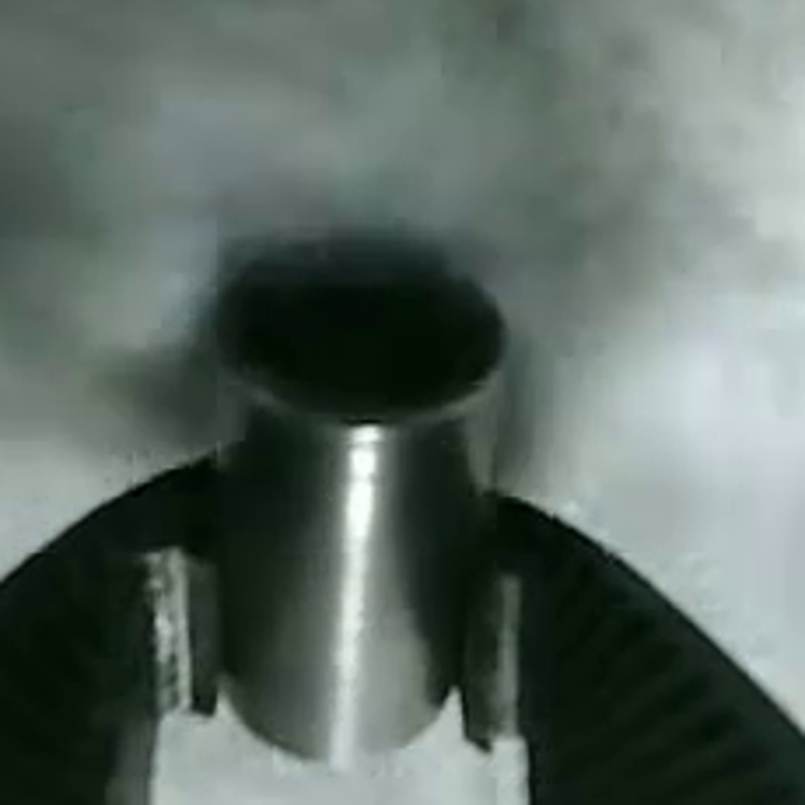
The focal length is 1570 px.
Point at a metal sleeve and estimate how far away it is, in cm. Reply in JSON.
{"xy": [355, 467], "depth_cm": 10.7}
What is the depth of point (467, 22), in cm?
11.8
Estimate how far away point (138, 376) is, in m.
0.134
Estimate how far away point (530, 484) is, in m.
0.137
